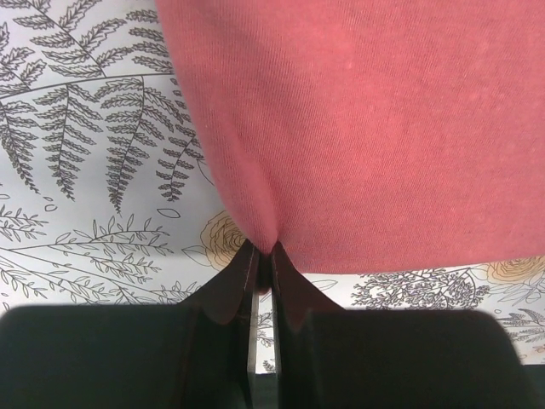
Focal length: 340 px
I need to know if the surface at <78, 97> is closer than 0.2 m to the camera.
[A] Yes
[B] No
[A]

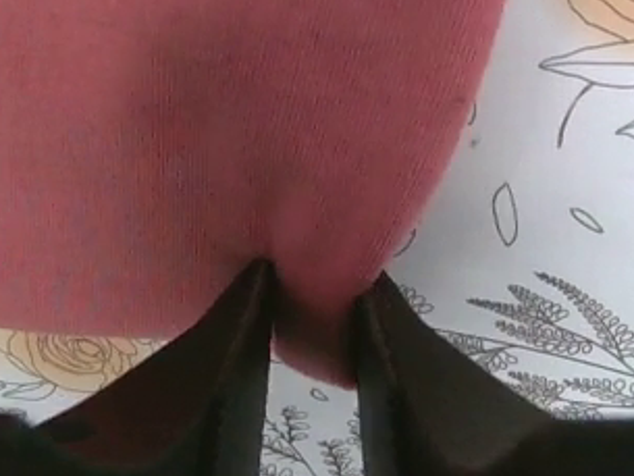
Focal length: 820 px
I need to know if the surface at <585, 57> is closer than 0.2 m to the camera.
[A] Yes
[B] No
[A]

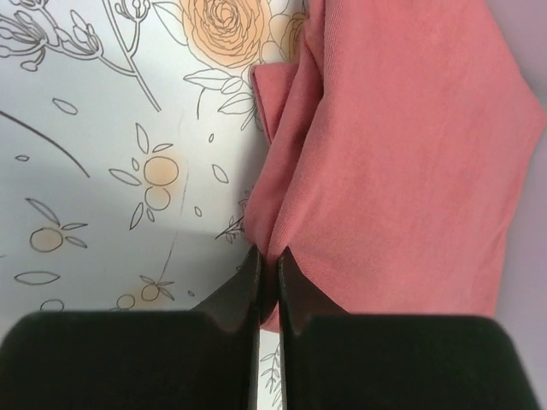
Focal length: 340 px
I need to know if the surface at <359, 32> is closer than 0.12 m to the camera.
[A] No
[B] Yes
[A]

